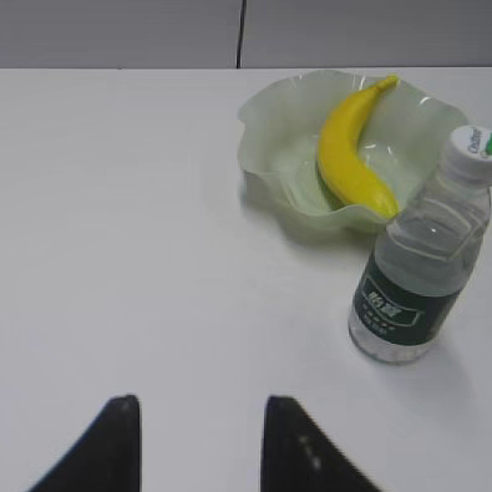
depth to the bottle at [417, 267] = 0.337 m
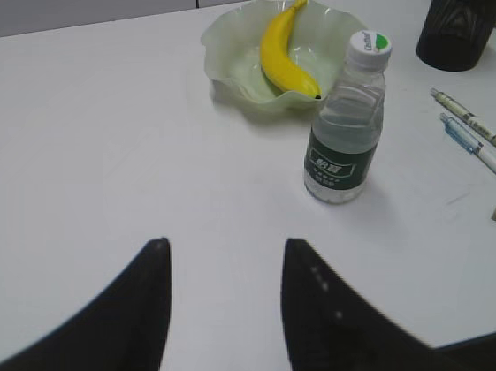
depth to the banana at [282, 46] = 0.549 m
